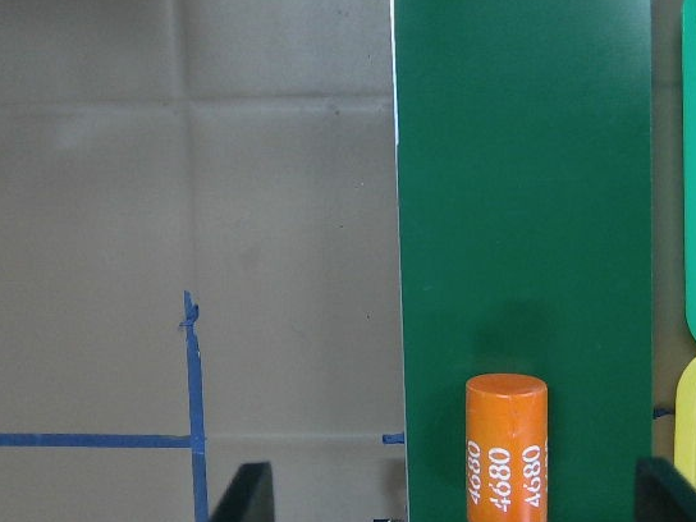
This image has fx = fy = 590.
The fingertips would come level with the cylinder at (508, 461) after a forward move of 6.0 in.
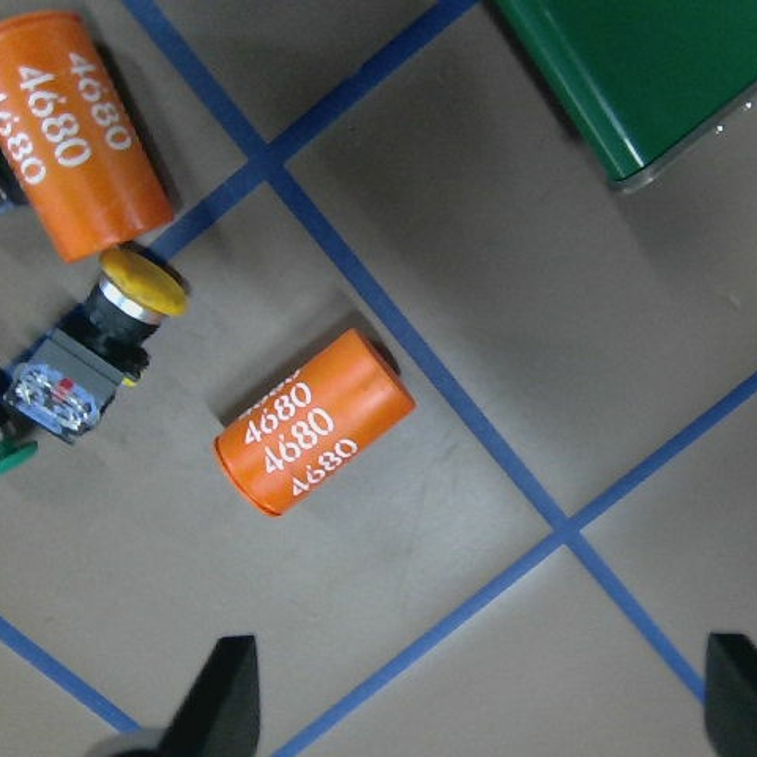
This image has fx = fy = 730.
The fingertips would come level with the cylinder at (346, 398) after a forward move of 5.8 in.
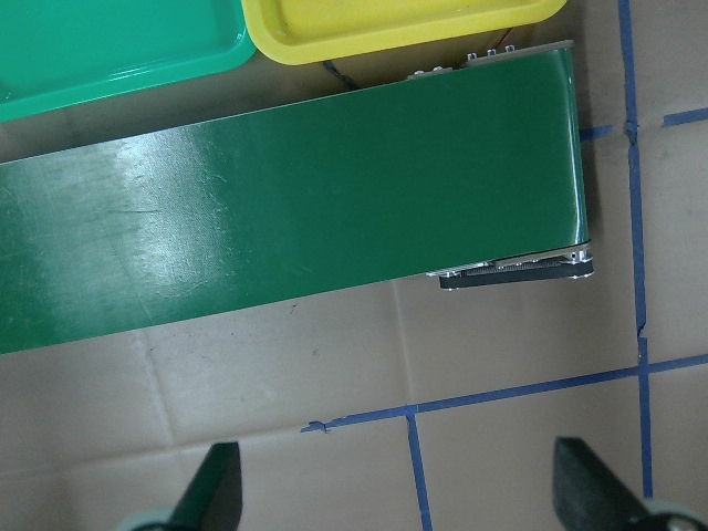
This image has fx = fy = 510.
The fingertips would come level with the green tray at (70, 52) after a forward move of 11.7 in.
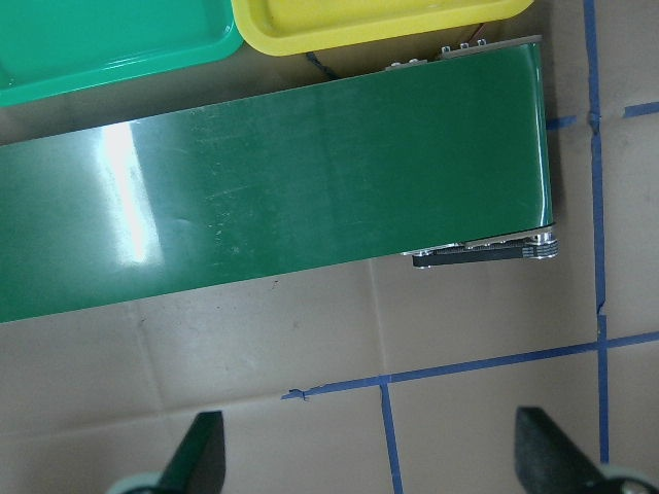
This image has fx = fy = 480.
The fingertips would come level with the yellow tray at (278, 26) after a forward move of 11.5 in.
